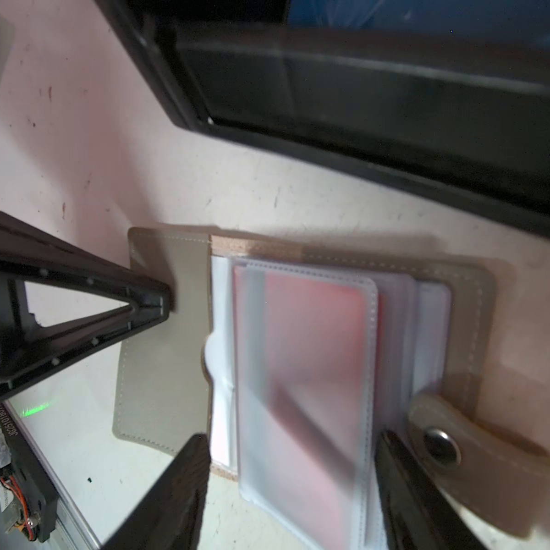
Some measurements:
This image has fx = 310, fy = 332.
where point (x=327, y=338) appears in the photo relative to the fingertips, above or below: Above.
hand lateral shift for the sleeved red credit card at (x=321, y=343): Right 0.8 centimeters.
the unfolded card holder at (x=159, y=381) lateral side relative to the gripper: Left.
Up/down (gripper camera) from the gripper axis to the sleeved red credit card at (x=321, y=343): Up.
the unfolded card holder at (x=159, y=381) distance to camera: 16.2 centimeters.
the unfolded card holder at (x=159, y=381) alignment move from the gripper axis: Left 7.2 centimeters / down 3.1 centimeters.
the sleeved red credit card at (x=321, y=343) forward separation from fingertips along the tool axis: 1.6 centimeters.
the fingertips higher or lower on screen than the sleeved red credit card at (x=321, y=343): Lower.
